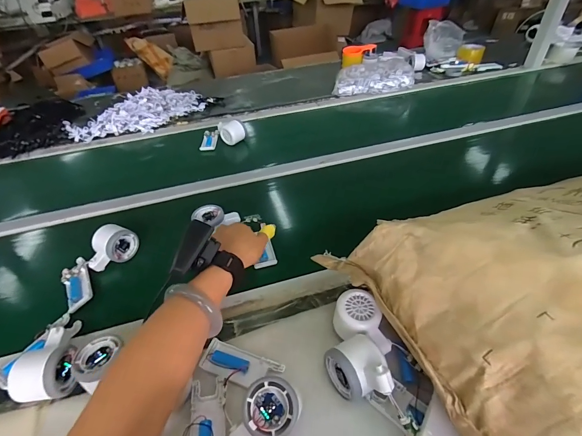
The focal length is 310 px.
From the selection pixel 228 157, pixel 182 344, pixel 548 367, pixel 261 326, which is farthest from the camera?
pixel 228 157

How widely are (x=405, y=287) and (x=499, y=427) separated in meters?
0.13

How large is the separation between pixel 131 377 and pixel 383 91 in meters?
1.06

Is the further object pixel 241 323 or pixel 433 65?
pixel 433 65

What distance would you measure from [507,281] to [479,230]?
5.8 cm

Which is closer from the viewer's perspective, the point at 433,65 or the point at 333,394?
the point at 333,394

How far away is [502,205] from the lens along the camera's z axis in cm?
36.1

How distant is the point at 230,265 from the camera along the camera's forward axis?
38.0 centimetres

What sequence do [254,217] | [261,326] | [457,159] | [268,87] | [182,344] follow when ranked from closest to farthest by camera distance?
1. [182,344]
2. [261,326]
3. [254,217]
4. [268,87]
5. [457,159]

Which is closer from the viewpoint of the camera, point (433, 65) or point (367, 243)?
point (367, 243)

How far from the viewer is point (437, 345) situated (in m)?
0.29

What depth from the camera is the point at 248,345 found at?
1.438 ft

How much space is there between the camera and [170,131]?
3.168 feet

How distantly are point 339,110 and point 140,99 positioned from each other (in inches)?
25.68

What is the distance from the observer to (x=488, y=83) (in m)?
1.28

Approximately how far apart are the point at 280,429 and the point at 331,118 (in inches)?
36.57

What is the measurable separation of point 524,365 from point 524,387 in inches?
0.63

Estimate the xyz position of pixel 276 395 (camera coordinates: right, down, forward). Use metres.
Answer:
(-0.015, 0.185, 0.327)

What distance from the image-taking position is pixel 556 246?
26.7 centimetres

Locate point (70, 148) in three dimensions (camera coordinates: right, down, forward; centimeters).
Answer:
(-63.4, -20.0, 90.1)

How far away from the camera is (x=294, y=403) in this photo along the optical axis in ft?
1.05

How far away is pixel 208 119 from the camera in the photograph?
102.3 cm

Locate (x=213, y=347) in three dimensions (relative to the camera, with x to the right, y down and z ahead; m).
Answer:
(-0.102, 0.172, 0.416)
